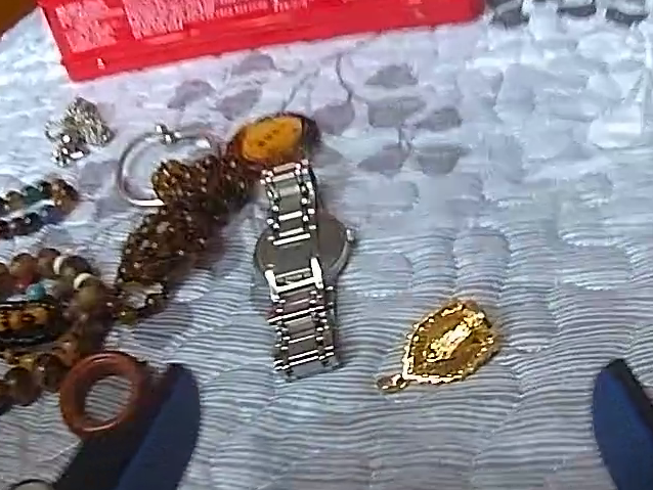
### To drag the gold pendant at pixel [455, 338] toward the middle of the image, which side of it do you hold, right or left? Return JSON.
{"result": "left"}

### Passing an item from the spot of the metal watch to the spot of the gold pendant, which image direction does it move: left or right? Return JSON.
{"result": "right"}

